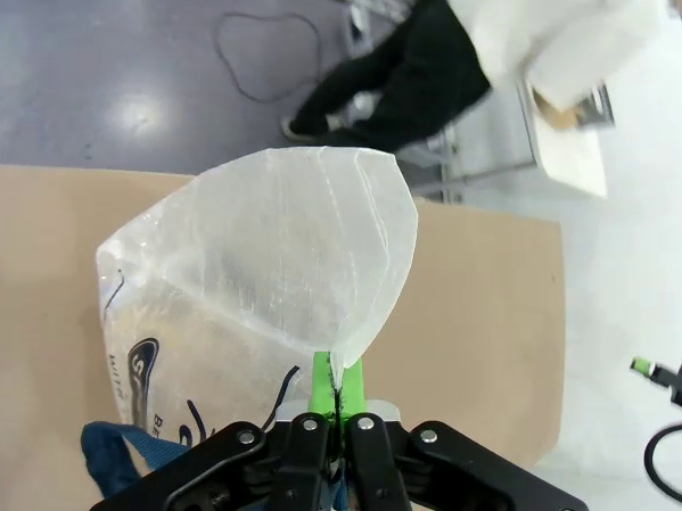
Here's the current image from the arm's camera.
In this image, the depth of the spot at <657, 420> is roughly forty-two inches.
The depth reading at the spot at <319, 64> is sixty-eight inches.
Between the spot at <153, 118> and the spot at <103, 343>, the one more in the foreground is the spot at <103, 343>.
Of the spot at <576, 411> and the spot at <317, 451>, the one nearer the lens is the spot at <317, 451>.
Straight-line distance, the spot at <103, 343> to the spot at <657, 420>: sixty-three inches.
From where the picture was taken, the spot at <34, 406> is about twelve inches away.
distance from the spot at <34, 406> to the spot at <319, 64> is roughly sixty-nine inches
